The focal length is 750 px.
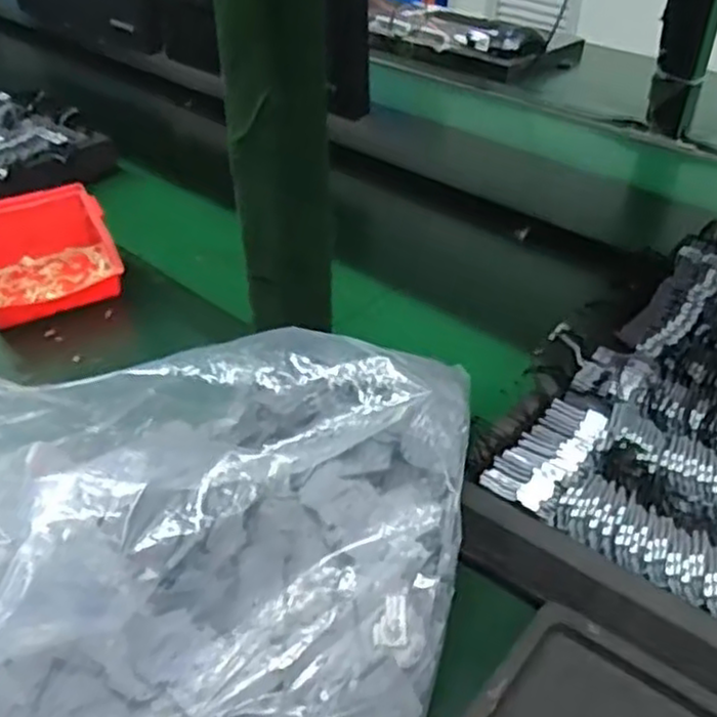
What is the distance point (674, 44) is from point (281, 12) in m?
0.687

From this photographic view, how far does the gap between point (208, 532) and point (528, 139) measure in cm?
84.9

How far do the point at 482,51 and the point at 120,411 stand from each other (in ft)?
3.309

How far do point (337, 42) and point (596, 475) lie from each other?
0.611m

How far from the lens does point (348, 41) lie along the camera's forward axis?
87.0 cm

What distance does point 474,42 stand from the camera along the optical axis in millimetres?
1263

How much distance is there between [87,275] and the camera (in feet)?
2.478

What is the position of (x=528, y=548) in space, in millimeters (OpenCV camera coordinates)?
(96, 108, 422)

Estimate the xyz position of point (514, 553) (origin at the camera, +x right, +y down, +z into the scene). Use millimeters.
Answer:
(90, 112, 427)

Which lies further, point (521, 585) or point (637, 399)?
point (637, 399)

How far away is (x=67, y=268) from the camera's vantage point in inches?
30.40

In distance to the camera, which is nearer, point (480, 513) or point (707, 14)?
point (480, 513)

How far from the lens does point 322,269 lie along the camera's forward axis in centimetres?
54.2

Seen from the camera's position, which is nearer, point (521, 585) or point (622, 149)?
point (521, 585)

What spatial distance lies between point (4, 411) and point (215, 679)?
24.8 cm

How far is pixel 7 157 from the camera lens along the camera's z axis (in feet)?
3.039

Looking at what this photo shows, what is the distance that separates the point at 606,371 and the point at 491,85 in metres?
0.756

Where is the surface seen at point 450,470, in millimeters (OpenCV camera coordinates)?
(48, 59, 392)

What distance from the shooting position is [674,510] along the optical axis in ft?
1.465

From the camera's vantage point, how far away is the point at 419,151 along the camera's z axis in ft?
3.624

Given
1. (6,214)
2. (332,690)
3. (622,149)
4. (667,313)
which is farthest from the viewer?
(622,149)

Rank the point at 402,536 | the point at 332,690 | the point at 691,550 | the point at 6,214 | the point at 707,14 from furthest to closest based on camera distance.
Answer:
the point at 707,14 → the point at 6,214 → the point at 691,550 → the point at 402,536 → the point at 332,690

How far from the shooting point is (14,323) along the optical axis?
70.3 centimetres
